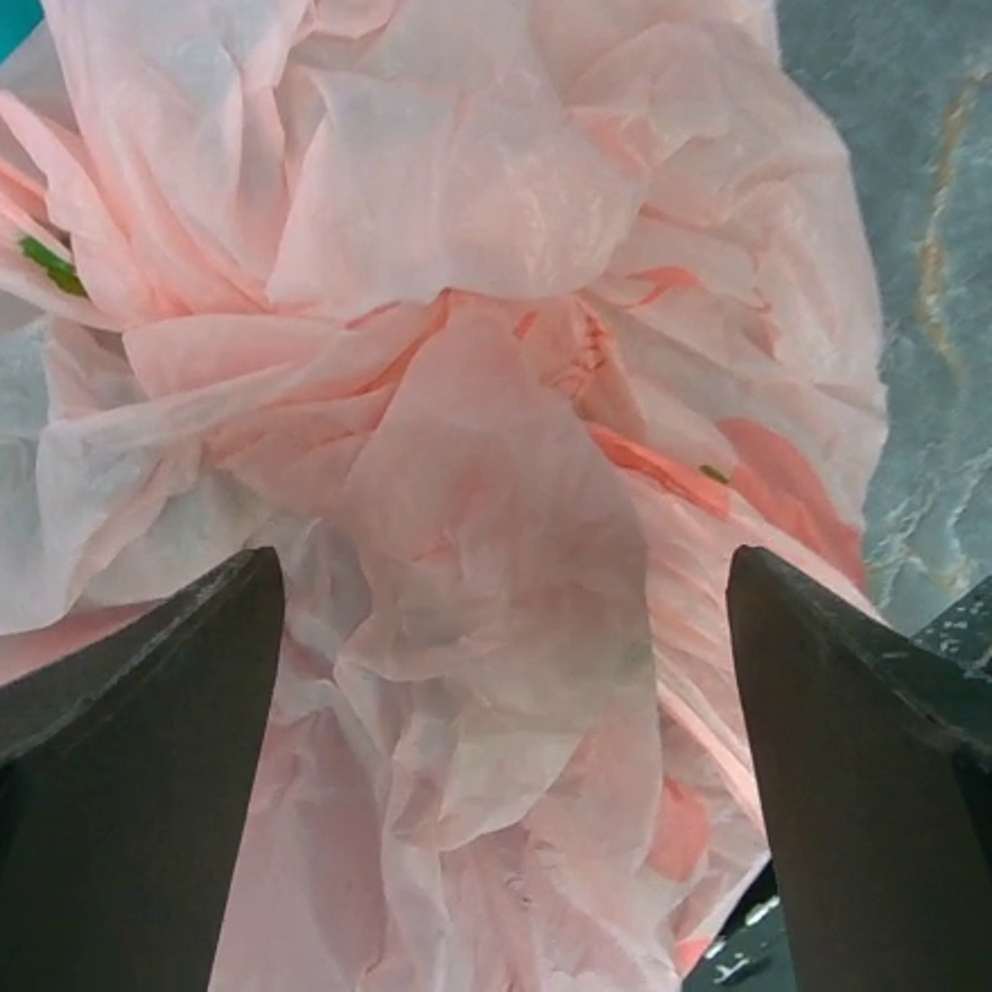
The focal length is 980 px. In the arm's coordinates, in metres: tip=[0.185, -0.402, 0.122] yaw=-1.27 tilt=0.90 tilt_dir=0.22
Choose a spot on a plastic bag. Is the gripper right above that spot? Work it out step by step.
Plastic bag: at (412, 154)
Spot straight below the gripper: (504, 574)
Offset right in the picture ≈ -0.014 m
Offset up in the picture ≈ 0.055 m
Picture right, in the arm's axes = (cos(yaw), sin(yaw)) = (cos(-1.27), sin(-1.27)) = (0.296, -0.955)
Picture up, in the arm's axes = (-sin(yaw), cos(yaw)) = (0.955, 0.296)
Move = offset right × picture right + offset up × picture up = -0.014 × (0.296, -0.955) + 0.055 × (0.955, 0.296) = (0.048, 0.030) m
Target = tip + move = (0.185, -0.402) + (0.048, 0.030) = (0.233, -0.372) m
Distance to move = √(0.048² + 0.030²) = 0.057 m
Lined up (within 0.02 m)? 0.057 ≥ 0.02, so no
